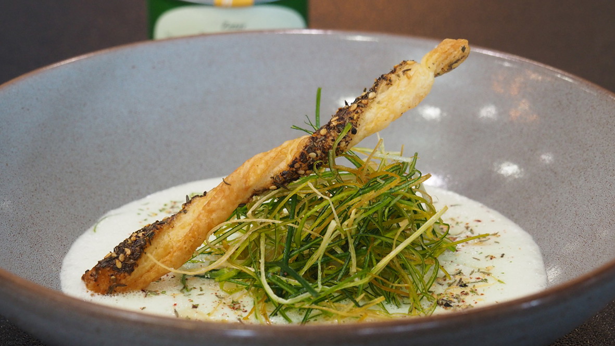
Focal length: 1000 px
> How far off is the white creamy soup from whoever took this picture? Use cm. A rough figure will do. Just the number.
31
> The white creamy soup length? Use cm. A rough figure will do. Just the number.
16
> Measure the straight-line distance from the za'atar crusted pastry located at x=269, y=175 to the white creamy soup located at x=208, y=300. Use cm. A rough figure will do. Just the number.
4
> Estimate the actual length of the za'atar crusted pastry. Use cm. A rough figure will do. Just the number.
14
> Checking: how far is the za'atar crusted pastry from my camera right now? Use cm. A rough figure will do. Just the number.
31
